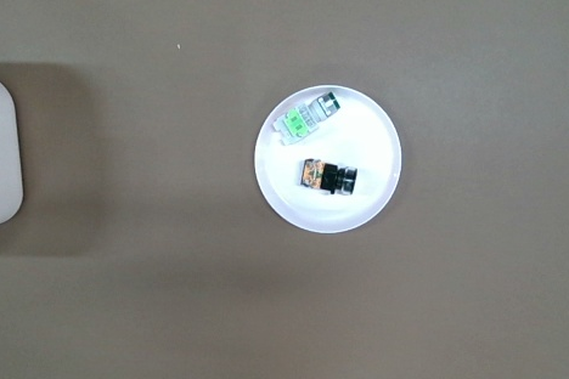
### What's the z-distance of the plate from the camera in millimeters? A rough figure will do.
about 597 millimetres

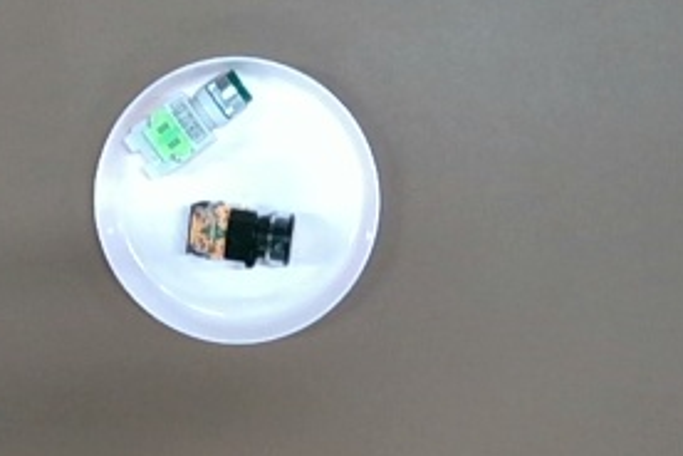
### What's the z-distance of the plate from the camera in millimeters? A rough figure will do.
about 623 millimetres

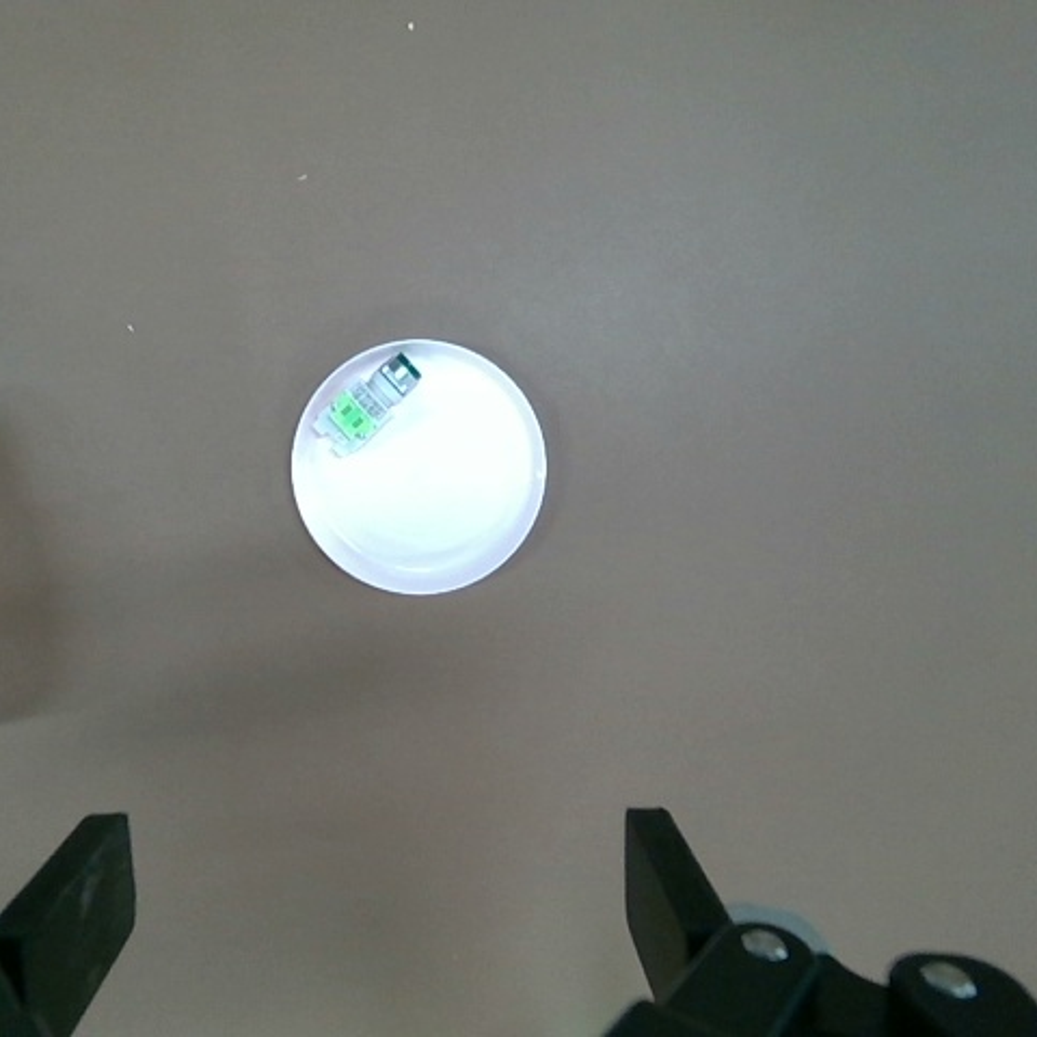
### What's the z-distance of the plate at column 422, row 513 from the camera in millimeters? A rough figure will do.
about 623 millimetres

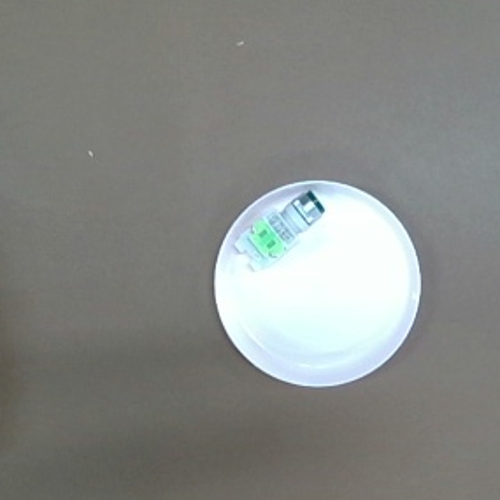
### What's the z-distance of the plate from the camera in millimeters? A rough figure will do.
about 626 millimetres

